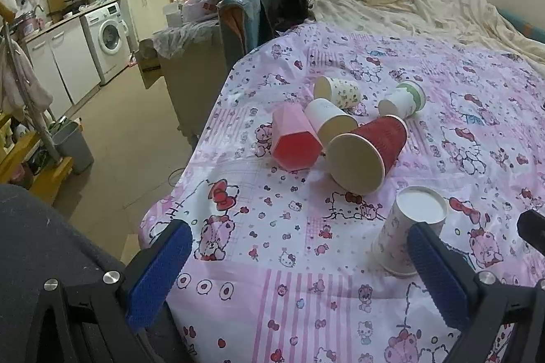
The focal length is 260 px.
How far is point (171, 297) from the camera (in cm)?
19.2
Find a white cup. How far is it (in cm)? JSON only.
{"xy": [417, 204], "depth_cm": 21.5}
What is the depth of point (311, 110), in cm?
41.2
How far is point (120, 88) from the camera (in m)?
1.911
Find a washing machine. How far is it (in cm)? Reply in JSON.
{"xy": [105, 29], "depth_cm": 190.5}
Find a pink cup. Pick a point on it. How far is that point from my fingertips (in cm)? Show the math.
Where the fingertips would meet: at (298, 215), depth ≈ 13.1 cm
Pink cup: at (295, 143), depth ≈ 33.6 cm
Ahead = object depth − fingertip depth = 33.6 − 13.1 = 20.5 cm
Right of the fingertips ≈ -0.3 cm
Down from the fingertips ≈ -4.3 cm
Total distance = √(ahead² + right² + down²) = √(20.5² + (-0.3)² + (-4.3)²) = 20.9 cm
